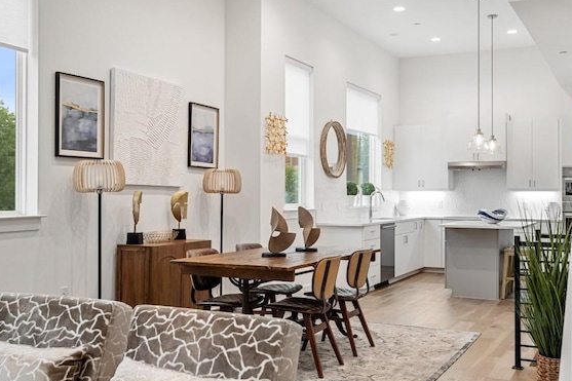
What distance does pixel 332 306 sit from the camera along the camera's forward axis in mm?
4582

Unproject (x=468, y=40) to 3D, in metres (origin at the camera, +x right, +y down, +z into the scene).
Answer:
(2.73, -2.24, 9.13)

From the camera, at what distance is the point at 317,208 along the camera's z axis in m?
7.67

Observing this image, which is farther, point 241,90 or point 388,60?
point 388,60

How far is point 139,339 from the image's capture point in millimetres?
2279

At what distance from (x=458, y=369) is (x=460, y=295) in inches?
124

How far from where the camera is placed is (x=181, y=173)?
19.6ft

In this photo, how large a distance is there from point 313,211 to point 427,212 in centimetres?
331

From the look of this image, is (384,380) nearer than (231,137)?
Yes

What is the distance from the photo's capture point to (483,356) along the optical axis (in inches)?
185

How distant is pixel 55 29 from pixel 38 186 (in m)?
1.20

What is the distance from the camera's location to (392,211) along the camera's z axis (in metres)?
10.2

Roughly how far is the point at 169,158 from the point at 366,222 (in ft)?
10.2

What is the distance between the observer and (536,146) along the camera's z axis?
894 centimetres

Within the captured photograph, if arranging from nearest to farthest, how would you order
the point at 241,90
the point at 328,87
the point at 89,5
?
the point at 89,5
the point at 241,90
the point at 328,87

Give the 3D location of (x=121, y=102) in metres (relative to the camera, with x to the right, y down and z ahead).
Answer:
(-1.39, -0.75, 5.26)

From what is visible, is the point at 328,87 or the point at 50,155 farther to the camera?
the point at 328,87

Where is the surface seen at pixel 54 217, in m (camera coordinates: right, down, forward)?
(-1.73, 0.20, 4.65)

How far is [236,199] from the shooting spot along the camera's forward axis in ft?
21.7

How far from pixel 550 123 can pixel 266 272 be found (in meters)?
6.34

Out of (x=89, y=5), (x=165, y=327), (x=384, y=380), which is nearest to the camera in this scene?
(x=165, y=327)

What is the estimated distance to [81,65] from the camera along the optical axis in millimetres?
4925

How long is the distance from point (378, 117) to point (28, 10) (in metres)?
6.12
